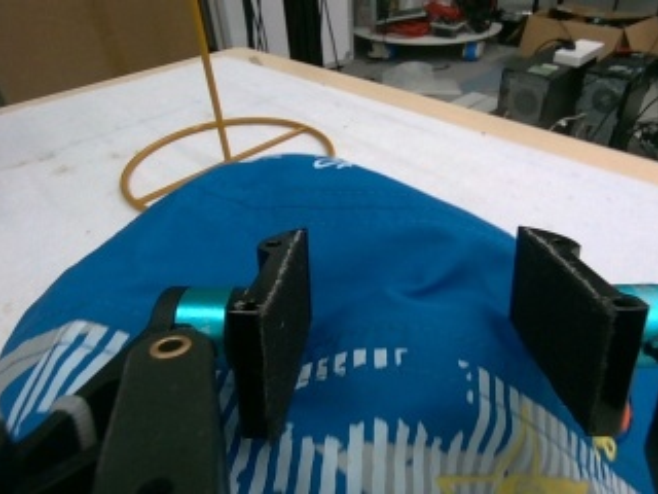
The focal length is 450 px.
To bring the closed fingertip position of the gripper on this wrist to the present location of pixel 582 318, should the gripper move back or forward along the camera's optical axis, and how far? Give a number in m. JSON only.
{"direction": "back", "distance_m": 0.038}

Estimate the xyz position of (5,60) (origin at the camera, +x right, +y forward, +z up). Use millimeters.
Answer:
(-1108, 1627, 641)

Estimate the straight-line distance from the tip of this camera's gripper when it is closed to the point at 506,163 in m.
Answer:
0.254

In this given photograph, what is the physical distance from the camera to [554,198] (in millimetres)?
286

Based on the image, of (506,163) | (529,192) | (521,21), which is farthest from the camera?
(521,21)

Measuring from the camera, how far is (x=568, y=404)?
3.04 inches

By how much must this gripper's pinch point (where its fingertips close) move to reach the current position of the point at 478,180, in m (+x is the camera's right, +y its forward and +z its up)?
(0.089, 0.201, 0.054)

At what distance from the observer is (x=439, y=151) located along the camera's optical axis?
0.350 metres

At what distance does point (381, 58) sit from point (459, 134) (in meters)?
2.691

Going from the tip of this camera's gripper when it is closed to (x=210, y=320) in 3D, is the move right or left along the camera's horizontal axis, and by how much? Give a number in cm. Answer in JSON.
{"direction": "left", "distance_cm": 3.8}

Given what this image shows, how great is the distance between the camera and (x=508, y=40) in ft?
9.556

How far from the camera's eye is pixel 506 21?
2.889 meters

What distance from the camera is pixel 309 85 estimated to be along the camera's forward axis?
1.610 feet

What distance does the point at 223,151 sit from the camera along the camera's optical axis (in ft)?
1.161

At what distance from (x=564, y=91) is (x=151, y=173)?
4.805 ft

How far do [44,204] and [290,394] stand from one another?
313 millimetres

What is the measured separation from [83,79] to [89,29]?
180 mm

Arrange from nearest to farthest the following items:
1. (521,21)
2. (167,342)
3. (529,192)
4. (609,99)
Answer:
(167,342)
(529,192)
(609,99)
(521,21)

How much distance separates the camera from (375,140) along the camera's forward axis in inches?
14.68

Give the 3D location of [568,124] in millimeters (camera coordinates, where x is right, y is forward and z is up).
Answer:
(823, 1466, 421)

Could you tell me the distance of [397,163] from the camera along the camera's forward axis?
33.8cm

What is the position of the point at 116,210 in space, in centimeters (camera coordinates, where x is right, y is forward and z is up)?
(-14.3, 31.4, 2.4)

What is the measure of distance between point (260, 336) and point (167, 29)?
2044 millimetres

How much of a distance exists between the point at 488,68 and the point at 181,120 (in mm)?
2565

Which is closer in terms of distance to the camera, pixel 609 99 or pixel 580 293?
pixel 580 293

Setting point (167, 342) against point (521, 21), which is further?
point (521, 21)

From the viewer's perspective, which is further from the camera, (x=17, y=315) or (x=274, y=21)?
(x=274, y=21)
